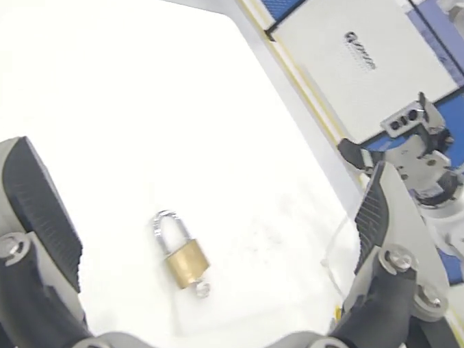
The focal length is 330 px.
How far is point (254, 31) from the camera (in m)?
3.12
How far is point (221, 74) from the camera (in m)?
0.59
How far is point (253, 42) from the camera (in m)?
2.92
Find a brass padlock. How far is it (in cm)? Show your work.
Position in the image: (187, 263)
Opposite edges: (159, 212), (206, 296)
Size in the image = sqrt((206 - 159)^2 + (296 - 212)^2) = 96 px
Actual size ≈ 9.9 cm
Depth = focal length * actual size / size in the image = 330 * 9.9 / 96 = 34.0 cm
